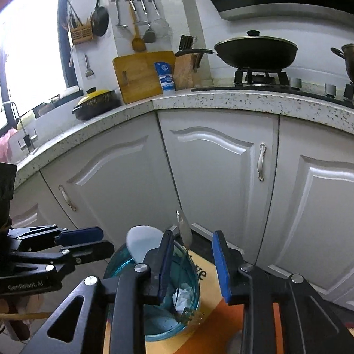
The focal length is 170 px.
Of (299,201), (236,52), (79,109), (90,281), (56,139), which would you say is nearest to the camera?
(90,281)

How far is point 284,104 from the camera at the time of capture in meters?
0.259

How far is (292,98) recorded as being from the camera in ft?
0.790

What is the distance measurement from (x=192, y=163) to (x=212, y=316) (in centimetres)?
50.3

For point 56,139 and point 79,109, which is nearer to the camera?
point 56,139

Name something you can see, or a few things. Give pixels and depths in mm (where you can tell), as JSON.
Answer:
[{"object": "cutting board", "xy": [139, 76], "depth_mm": 775}, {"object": "metal spoon", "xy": [184, 231]}, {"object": "knife block", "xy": [187, 69], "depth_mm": 776}, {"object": "cup", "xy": [189, 299], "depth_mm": 135}]

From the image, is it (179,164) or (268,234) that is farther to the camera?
(179,164)

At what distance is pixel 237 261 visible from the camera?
8.1 cm

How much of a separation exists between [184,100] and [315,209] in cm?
47.0

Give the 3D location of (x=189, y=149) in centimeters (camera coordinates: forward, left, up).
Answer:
(58.9, -4.5, 9.8)

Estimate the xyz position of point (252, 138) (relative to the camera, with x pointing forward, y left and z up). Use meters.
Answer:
(0.380, -0.186, 0.101)

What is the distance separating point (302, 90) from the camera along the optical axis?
0.992 feet

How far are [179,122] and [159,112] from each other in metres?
0.106

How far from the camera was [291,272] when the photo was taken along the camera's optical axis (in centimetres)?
47.3

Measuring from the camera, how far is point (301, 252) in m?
0.398

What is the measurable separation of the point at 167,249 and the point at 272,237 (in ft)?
1.753

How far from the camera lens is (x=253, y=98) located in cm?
30.5

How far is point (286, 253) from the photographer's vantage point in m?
0.458
